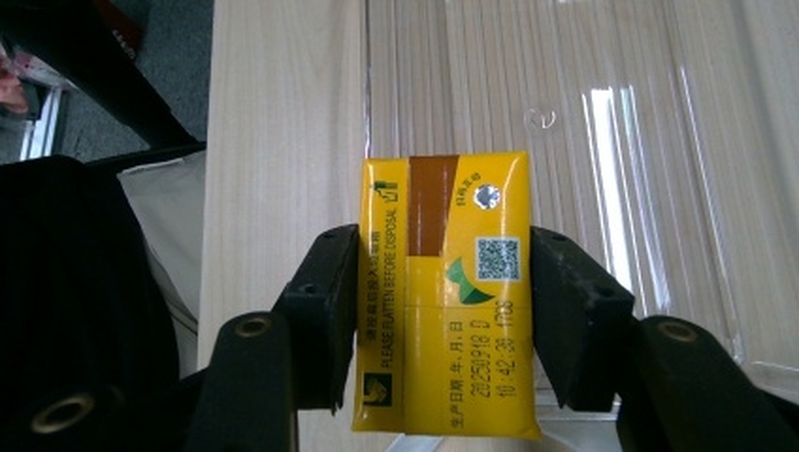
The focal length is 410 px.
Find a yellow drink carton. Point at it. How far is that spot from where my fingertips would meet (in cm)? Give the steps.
Where the fingertips would meet: at (431, 249), depth ≈ 11.2 cm
Yellow drink carton: at (443, 311), depth ≈ 8.0 cm
Forward = object depth − fingertip depth = 8.0 − 11.2 = -3.2 cm
Right of the fingertips ≈ 0.0 cm
Down from the fingertips ≈ 1.0 cm
Straight-line distance = √(forward² + right² + down²) = √((-3.2)² + 0.0² + 1.0²) = 3.4 cm
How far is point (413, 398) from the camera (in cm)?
7.8
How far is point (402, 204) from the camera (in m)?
0.09
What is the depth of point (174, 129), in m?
0.49
